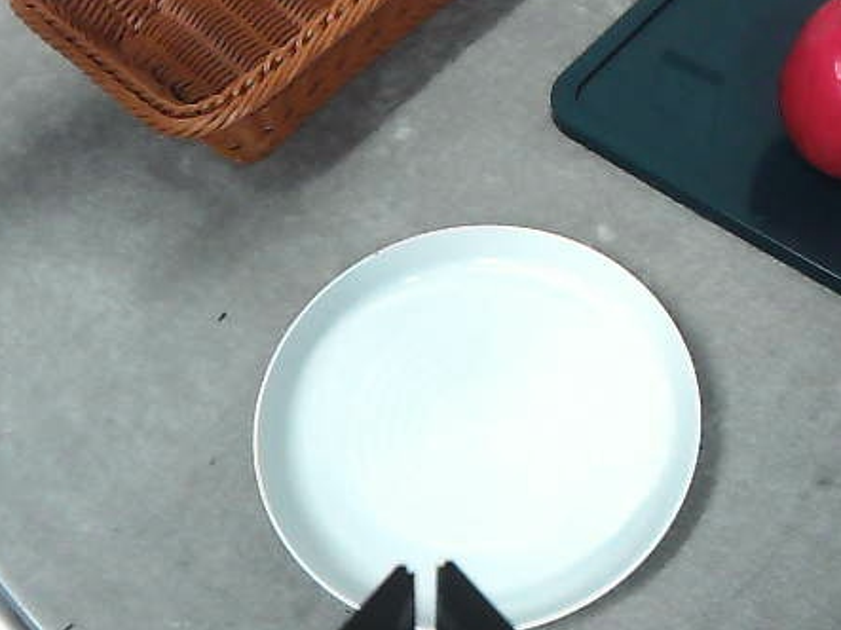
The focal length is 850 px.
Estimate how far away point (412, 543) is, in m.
0.347
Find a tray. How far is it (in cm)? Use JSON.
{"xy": [669, 95], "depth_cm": 42.4}
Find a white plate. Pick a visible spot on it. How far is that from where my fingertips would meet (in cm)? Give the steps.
Where the fingertips would meet: at (428, 591), depth ≈ 12.3 cm
White plate: at (479, 407), depth ≈ 36.9 cm
Forward = object depth - fingertip depth = 36.9 - 12.3 = 24.6 cm
Right of the fingertips ≈ 2.4 cm
Down from the fingertips ≈ -2.1 cm
Total distance = √(forward² + right² + down²) = √(24.6² + 2.4² + (-2.1)²) = 24.8 cm
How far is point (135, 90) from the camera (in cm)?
41.2
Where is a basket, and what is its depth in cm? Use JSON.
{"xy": [223, 52], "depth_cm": 48.7}
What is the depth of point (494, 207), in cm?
41.8
